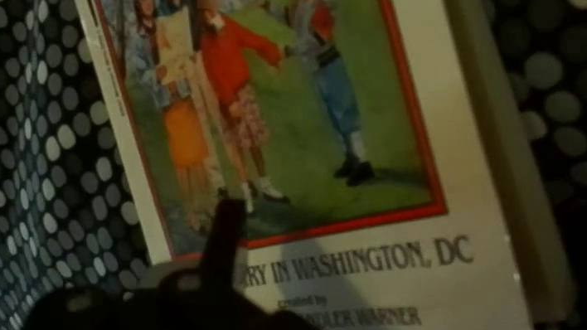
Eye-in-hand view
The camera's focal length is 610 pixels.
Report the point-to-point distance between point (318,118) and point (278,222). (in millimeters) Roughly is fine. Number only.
32
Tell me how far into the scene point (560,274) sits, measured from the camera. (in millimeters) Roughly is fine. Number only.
130
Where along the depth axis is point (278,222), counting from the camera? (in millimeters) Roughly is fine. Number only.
167
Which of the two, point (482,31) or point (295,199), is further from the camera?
point (295,199)
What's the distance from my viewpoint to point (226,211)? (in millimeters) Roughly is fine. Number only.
147
